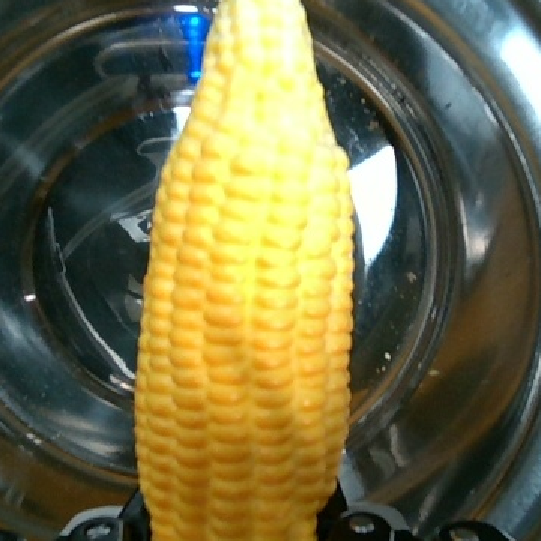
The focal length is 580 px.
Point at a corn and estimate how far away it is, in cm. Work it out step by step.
Pixel: (244, 307)
Edges: (144, 284), (352, 290)
Apparent span = sqrt((352 - 144)^2 + (290 - 284)^2) = 208 px
Actual span: about 4.0 cm
Depth = focal length * actual span / apparent span = 580 * 4.0 / 208 = 11.2 cm
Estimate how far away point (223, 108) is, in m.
0.10
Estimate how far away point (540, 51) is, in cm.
13.1
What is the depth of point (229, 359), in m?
0.11
